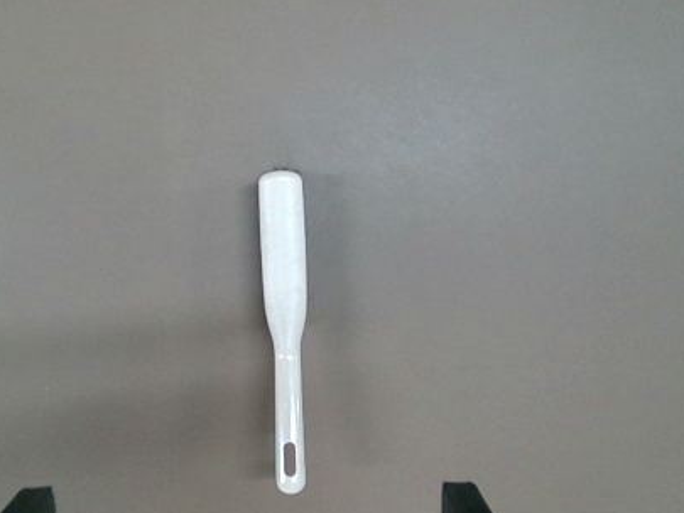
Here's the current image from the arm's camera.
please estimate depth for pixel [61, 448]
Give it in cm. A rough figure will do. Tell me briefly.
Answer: From where the picture was taken, pixel [61, 448] is about 61 cm away.
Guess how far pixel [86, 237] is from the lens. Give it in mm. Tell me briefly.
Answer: The distance between the lens and pixel [86, 237] is 602 mm.
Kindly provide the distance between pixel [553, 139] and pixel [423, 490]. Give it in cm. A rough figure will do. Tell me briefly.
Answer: The straight-line distance between pixel [553, 139] and pixel [423, 490] is 35 cm.
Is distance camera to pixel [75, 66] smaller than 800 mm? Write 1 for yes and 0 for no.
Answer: 1
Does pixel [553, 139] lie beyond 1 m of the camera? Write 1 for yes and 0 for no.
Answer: 0
